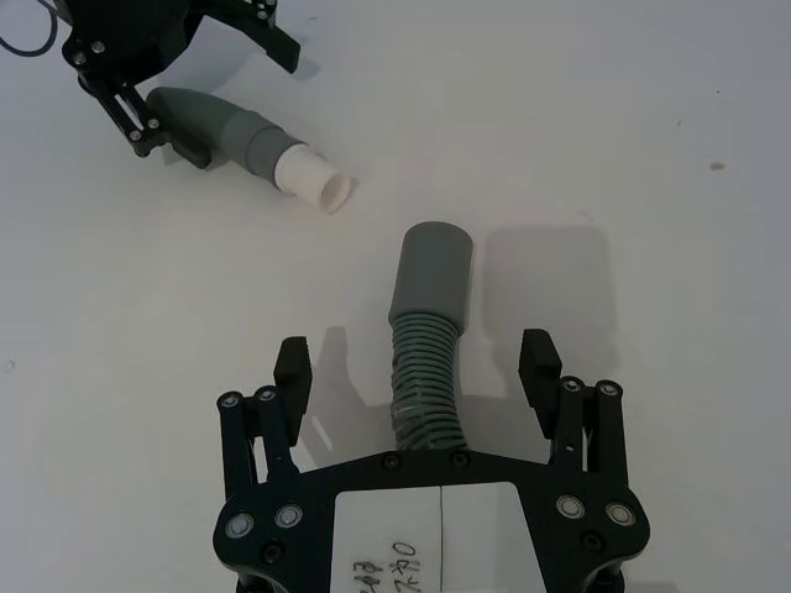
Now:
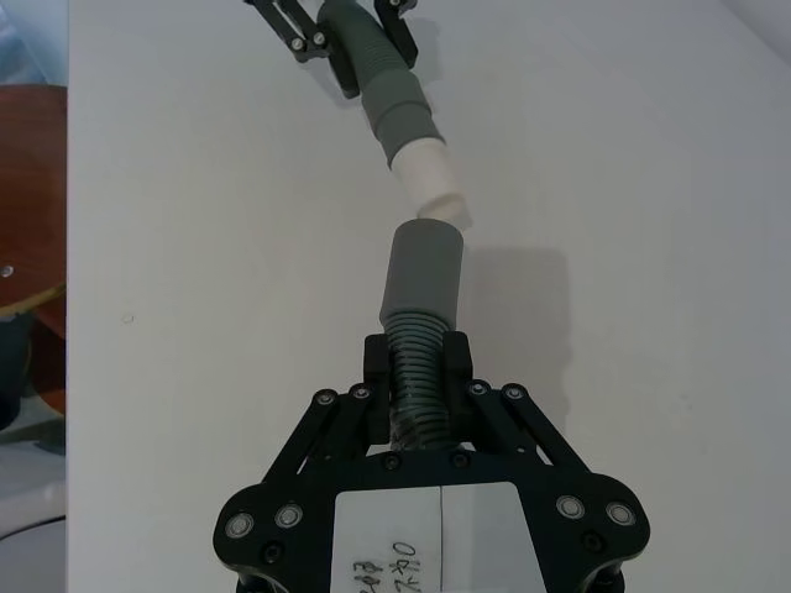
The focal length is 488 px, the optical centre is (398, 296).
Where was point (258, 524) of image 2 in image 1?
on the gripper
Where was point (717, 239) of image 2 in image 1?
[535, 71]
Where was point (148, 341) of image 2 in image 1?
[26, 387]
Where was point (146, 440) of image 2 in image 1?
[44, 479]
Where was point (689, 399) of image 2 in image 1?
[554, 217]
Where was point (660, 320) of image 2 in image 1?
[505, 161]
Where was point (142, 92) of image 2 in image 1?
out of view
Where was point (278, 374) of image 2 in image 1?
[158, 363]
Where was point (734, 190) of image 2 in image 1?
[538, 25]
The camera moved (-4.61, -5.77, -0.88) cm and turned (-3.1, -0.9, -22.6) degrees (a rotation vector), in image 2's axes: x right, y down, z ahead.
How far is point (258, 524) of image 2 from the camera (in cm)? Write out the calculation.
Match in image 1: it moves with the camera, so can't triangulate
Depth ≈ 10.5 cm
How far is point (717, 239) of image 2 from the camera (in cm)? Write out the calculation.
Match in image 1: (535, 71)
Lens distortion: small
Corrected for the turn = (535, 71) rotated by (3.1, 0.9, 22.6) degrees = (630, 112)
Disparity in y = 112 − 239 = -127 px
Pixels from centre = 112 − 296 = -184 px
Depth = (focal length × move down − pixels from centre × move ahead) ÷ disparity = (488 × (-5.77) − (-184) × (-0.88)) ÷ (-127) = (-2815.76 − 161.92) ÷ (-127) = -2977.68 ÷ (-127) = 23.4 cm
